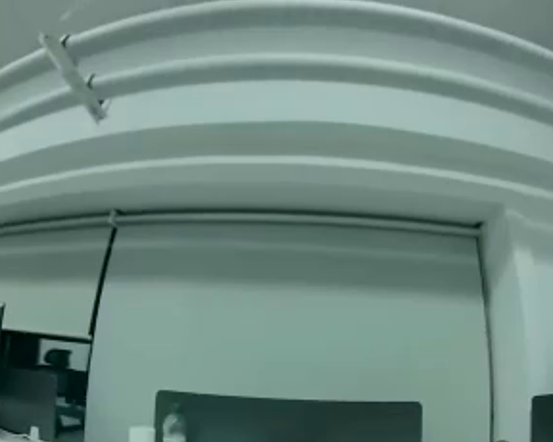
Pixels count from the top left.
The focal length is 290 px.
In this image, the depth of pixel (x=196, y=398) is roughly 28.8 inches.
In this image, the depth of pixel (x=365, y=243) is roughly 48.1 inches.
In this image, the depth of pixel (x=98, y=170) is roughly 53.3 inches.
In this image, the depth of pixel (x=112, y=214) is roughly 55.1 inches.
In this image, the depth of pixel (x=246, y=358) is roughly 40.1 inches.
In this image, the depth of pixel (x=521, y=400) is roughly 26.3 inches.
